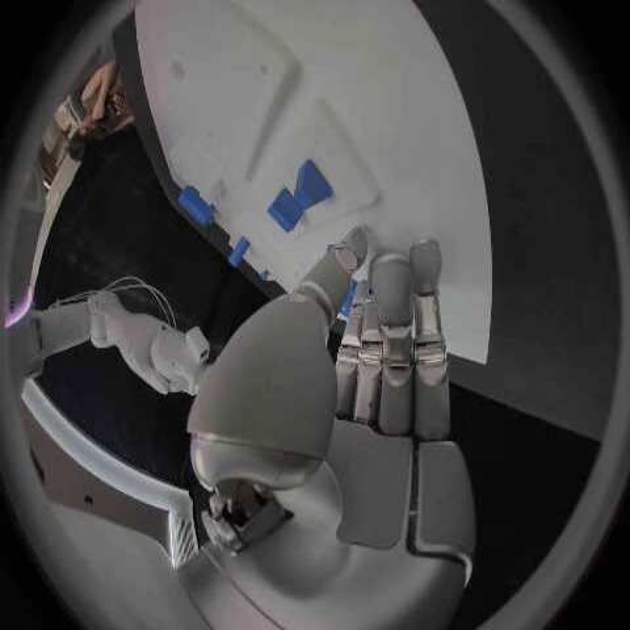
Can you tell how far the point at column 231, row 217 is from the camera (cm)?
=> Approximately 23.8 cm
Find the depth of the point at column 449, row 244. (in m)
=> Approximately 0.081 m
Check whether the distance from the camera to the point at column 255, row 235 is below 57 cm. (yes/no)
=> Yes
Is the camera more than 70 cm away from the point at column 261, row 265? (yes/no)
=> No
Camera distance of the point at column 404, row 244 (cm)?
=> Approximately 10.2 cm
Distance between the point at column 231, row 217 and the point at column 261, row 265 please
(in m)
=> Approximately 0.098 m
